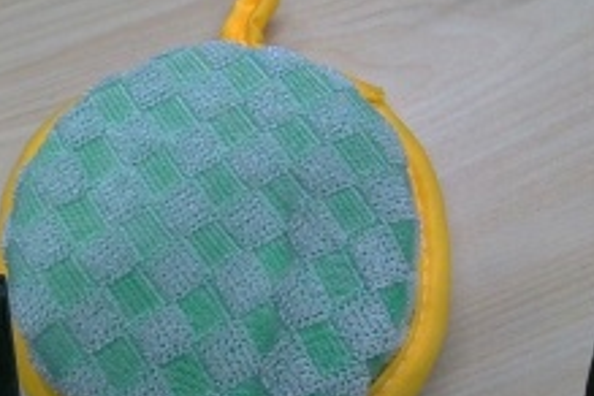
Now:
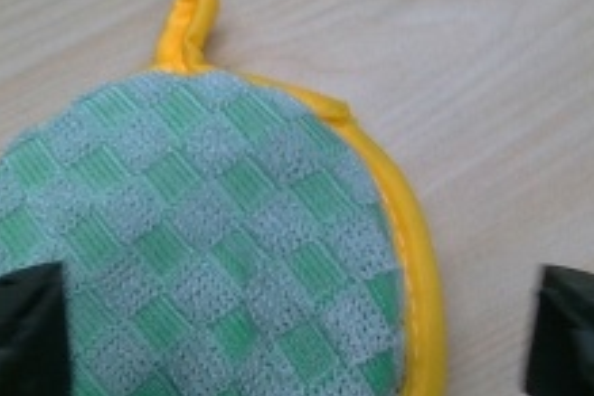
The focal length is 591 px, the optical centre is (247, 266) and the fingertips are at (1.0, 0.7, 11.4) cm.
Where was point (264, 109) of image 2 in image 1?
[316, 80]
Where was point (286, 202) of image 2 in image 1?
[329, 154]
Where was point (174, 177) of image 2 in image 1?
[235, 127]
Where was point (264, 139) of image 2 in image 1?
[314, 104]
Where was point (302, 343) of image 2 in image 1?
[333, 267]
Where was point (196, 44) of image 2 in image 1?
[259, 26]
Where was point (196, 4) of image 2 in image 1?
out of view
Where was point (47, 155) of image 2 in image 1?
[127, 98]
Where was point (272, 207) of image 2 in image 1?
[317, 157]
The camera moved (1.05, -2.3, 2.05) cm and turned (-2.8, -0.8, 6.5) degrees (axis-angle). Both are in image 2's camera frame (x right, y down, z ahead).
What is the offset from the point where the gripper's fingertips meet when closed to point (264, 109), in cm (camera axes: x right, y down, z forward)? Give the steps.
In image 1: (316, 80)
Lens distortion: small
Without the rotation = (316, 80) rotated by (2.8, 0.8, -6.5) degrees = (302, 40)
Disparity in y = 40 - 109 = -69 px
Pixels from centre = 40 - 266 = -226 px
Depth = (focal length * move down - pixels from centre * move ahead) / disparity = (591 * (-2.3) - (-226) * 2.05) / (-69) = (-1359.3 - (-463.3)) / (-69) = -896 / (-69) = 13.0 cm
Right of the camera = (x - centre x) * depth / focal length = (264 - 247) * 13.0 / 591 = 0.4 cm
Down from the camera = (y - centre y) * depth / focal length = (109 - 266) * 13.0 / 591 = -3.5 cm
Offset = (right, down, depth) - fingertips = (0.4, -3.5, 13.0) - (1.0, 0.7, 11.4) = (-0.6, -4.2, 1.6) cm
Between the fingers? no
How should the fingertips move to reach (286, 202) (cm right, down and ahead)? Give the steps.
In image 1: (329, 154)
Lens distortion: small
Without the rotation = (329, 154) rotated by (2.8, 0.8, -6.5) degrees = (323, 114)
Disparity in y = 114 - 202 = -88 px
Pixels from centre = 114 - 266 = -152 px
Depth = (focal length * move down - pixels from centre * move ahead) / disparity = (591 * (-2.3) - (-152) * 2.05) / (-88) = (-1359.3 - (-311.6)) / (-88) = -1047.7 / (-88) = 11.9 cm
Right of the camera = (x - centre x) * depth / focal length = (286 - 247) * 11.9 / 591 = 0.8 cm
Down from the camera = (y - centre y) * depth / focal length = (202 - 266) * 11.9 / 591 = -1.3 cm
Offset = (right, down, depth) - fingertips = (0.8, -1.3, 11.9) - (1.0, 0.7, 11.4) = (-0.2, -2.0, 0.5) cm
Between the fingers? maybe
